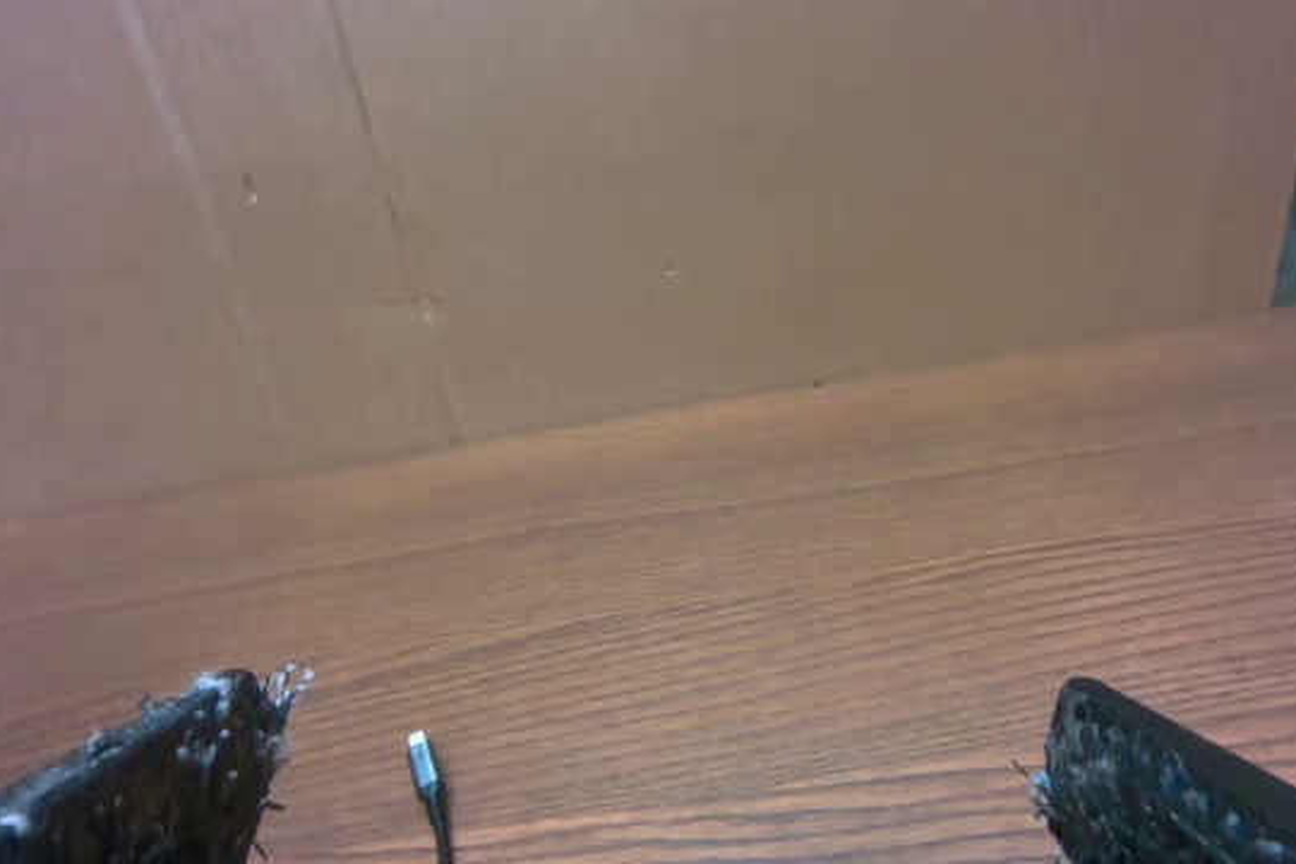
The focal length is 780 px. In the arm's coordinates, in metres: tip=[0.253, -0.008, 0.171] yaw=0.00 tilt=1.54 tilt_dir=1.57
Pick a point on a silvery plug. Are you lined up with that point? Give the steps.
Silvery plug: at (423, 764)
Spot straight below the gripper: below the image
Error right in the image ~ -0.136 m
Error up in the image ~ 0.159 m
Image right, in the arm's axes = (cos(yaw), sin(yaw)) = (cos(0.00), sin(0.00)) = (1.000, 0.000)
Image up, in the arm's axes = (-sin(yaw), cos(yaw)) = (0.000, 1.000)
Move = error right * image right + error up * image up = -0.136 * (1.000, 0.000) + 0.159 * (0.000, 1.000) = (-0.136, 0.159) m
New position = tip + move = (0.253, -0.008) + (-0.136, 0.159) = (0.117, 0.151) m
Length of the move = sqrt((-0.136)**2 + 0.159**2) = 0.209 m
Lined up (within 0.02 m)? 0.209 >= 0.02, so no
